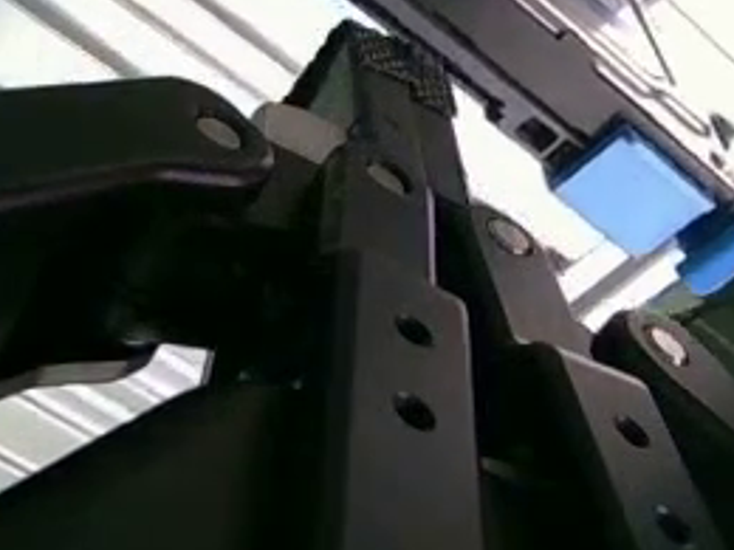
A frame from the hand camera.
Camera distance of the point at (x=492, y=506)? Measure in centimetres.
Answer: Approximately 9.1 cm.
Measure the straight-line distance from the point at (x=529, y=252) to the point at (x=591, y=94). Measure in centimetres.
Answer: Approximately 9.4 cm.
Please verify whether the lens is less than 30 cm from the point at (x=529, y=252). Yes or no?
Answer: Yes.
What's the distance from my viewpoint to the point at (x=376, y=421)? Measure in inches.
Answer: Approximately 3.2 in.
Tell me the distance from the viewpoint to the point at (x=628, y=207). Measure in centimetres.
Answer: Approximately 22.5 cm.
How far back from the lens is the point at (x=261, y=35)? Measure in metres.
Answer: Approximately 0.376 m.
